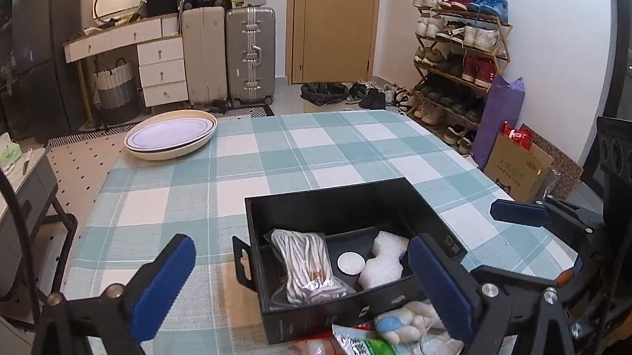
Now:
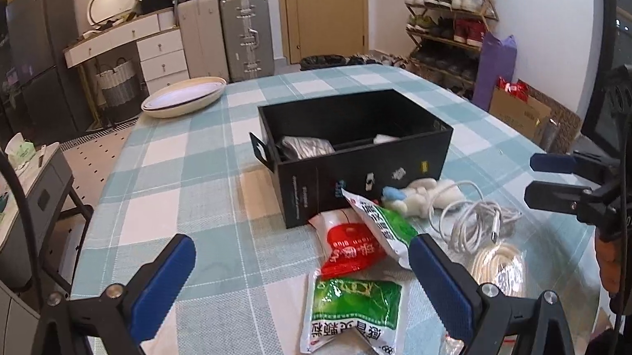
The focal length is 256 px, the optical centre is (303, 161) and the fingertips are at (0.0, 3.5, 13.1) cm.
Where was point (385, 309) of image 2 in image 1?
out of view
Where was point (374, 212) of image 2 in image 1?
[364, 353]
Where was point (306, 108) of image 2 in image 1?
[300, 200]
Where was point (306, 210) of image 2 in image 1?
[291, 335]
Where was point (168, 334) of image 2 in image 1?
out of view
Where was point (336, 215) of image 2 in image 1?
[323, 345]
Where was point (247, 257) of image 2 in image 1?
out of view
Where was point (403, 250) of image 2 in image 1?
out of view
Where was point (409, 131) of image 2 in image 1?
[414, 228]
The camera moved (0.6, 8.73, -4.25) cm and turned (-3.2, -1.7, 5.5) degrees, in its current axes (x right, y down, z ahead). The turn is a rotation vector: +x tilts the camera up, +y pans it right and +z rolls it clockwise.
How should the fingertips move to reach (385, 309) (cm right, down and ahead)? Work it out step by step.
In image 1: out of view, so can't triangulate
Depth by eye ≈ 15.0 cm
Right of the camera ≈ 5.7 cm
Down from the camera ≈ 10.3 cm
From the fingertips = (right, down, depth) - fingertips = (5.7, 10.3, 15.0) - (0.0, 3.5, 13.1) = (5.7, 6.8, 1.9) cm
Would the fingertips close on that exact spot? no
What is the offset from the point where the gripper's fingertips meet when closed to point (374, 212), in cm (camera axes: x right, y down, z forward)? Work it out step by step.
In image 1: (364, 353)
Lens distortion: too large to triangulate
Depth by eye ≈ 19.3 cm
Right of the camera ≈ 5.6 cm
Down from the camera ≈ 4.0 cm
From the fingertips = (right, down, depth) - fingertips = (5.6, 4.0, 19.3) - (0.0, 3.5, 13.1) = (5.6, 0.5, 6.2) cm
Would the fingertips close on that exact spot? no
